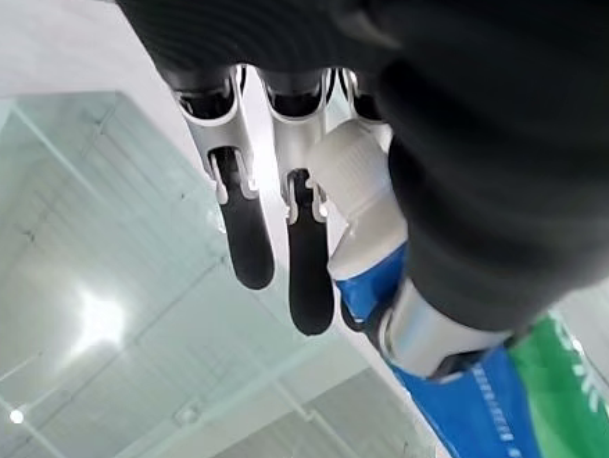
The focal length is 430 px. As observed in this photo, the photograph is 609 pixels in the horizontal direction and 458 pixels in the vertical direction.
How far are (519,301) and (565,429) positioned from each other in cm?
6.8

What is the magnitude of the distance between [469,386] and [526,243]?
0.078 m

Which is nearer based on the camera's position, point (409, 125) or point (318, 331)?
point (409, 125)

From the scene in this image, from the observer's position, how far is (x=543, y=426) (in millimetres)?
109

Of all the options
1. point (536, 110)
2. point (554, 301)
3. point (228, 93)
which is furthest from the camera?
point (228, 93)

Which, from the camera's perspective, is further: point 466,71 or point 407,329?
point 407,329

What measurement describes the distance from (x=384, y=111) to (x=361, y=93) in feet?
0.201

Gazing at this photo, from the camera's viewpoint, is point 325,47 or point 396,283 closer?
point 325,47

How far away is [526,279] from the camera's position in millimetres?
59

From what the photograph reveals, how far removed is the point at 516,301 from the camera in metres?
0.066

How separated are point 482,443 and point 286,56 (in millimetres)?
115

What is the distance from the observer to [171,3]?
0.076 metres

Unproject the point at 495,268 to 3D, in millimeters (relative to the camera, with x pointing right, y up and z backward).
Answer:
(27, -6, -58)

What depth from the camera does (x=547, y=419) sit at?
10.9 cm

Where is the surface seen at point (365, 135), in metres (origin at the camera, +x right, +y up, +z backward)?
(0.016, 0.025, -0.117)

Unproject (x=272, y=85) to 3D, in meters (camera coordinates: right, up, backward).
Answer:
(-0.008, 0.039, -0.124)

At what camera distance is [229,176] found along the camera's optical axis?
160 millimetres

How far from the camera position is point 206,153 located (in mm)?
154

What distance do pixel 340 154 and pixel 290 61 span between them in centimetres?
3.8

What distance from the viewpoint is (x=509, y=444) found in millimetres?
115

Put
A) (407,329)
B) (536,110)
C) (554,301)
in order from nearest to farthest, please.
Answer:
1. (536,110)
2. (554,301)
3. (407,329)

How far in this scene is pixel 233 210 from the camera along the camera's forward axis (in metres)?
0.164

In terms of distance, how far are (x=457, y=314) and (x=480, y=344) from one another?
0.014 meters
